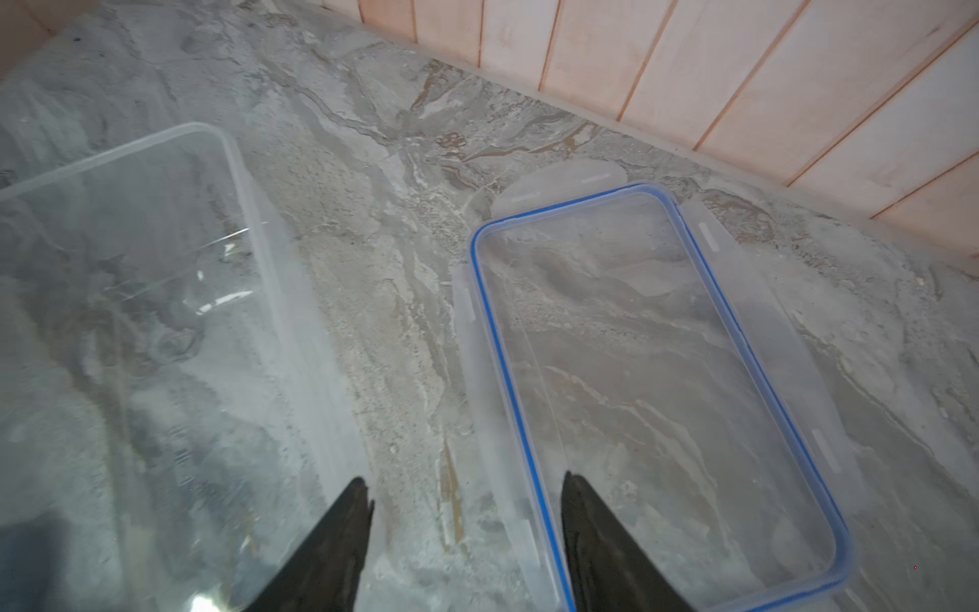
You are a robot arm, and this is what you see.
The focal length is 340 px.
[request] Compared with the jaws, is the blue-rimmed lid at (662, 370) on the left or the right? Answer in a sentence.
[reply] The answer is right.
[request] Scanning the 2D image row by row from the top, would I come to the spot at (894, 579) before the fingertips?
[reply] No.
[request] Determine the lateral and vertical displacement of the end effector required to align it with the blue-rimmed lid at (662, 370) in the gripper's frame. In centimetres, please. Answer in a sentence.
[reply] You'd move 12.1 centimetres right and 4.5 centimetres down.
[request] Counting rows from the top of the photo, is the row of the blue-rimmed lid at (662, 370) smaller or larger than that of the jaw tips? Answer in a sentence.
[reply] The row number is smaller for the blue-rimmed lid at (662, 370).
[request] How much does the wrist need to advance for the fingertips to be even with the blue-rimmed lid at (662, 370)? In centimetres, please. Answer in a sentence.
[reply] It's 11.4 centimetres.
